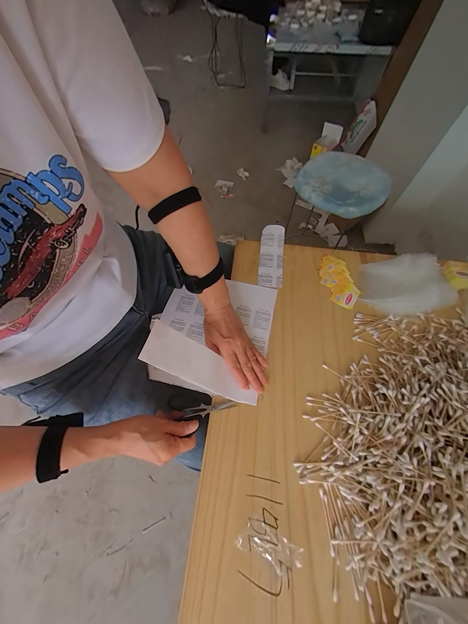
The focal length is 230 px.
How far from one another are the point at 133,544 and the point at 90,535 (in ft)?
0.422

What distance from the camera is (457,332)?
1.403ft

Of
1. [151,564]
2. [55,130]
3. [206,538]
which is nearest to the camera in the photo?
[55,130]

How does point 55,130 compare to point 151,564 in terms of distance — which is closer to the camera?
point 55,130

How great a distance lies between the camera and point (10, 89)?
14.6 cm

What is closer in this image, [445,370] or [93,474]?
[445,370]

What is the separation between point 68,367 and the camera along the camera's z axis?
1.183 feet

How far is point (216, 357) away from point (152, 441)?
145 millimetres

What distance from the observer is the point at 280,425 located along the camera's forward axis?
369 mm

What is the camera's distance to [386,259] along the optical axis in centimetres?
49.0

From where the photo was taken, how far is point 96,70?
17.1 cm

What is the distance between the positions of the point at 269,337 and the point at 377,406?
0.673ft

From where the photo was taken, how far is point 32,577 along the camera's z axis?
626mm

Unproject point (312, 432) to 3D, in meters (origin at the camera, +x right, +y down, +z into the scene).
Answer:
(0.125, 0.191, 0.363)

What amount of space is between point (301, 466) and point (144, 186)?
0.431 m

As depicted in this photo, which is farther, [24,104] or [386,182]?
[386,182]

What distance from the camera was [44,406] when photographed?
0.367 meters

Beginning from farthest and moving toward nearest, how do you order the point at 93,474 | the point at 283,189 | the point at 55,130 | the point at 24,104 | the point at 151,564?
1. the point at 283,189
2. the point at 93,474
3. the point at 151,564
4. the point at 55,130
5. the point at 24,104

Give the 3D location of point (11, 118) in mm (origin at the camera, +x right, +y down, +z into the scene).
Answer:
(-150, -130, 154)

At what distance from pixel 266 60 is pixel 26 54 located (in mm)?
2045

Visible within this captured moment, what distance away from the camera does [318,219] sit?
3.890 feet

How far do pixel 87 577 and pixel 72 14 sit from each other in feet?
3.581

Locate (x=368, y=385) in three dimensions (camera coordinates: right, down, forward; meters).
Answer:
(0.229, 0.125, 0.389)
